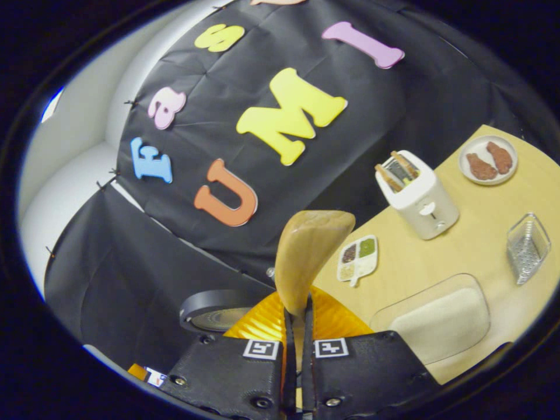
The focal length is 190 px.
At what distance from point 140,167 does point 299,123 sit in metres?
0.839

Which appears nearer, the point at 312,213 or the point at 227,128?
the point at 312,213

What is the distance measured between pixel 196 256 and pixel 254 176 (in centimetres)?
57.9

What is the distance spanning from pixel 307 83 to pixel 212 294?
2.437 ft

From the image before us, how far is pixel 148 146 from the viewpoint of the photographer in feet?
2.401

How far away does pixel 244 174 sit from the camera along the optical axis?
0.759m

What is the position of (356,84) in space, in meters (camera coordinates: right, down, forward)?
(0.246, -0.493, 0.463)

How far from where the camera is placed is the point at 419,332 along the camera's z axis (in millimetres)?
212

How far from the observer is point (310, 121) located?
0.596 m

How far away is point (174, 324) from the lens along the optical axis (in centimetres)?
87.8

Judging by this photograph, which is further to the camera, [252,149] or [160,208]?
[160,208]

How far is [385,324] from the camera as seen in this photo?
0.997 ft

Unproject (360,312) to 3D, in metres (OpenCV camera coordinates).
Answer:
(0.209, 0.311, 0.395)

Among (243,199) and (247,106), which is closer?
(247,106)

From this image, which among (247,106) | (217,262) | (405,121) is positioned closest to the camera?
(405,121)

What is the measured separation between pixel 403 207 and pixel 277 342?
378mm

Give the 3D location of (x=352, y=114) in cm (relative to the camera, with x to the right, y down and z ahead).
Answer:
(24.1, -37.7, 53.2)

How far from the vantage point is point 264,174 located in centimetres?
74.2

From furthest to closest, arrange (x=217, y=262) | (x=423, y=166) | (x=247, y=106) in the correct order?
(x=217, y=262) > (x=247, y=106) > (x=423, y=166)

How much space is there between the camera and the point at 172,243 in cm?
89.8

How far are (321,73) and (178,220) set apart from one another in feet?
3.186

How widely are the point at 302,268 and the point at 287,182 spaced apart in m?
0.661

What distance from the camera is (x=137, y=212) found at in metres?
0.842
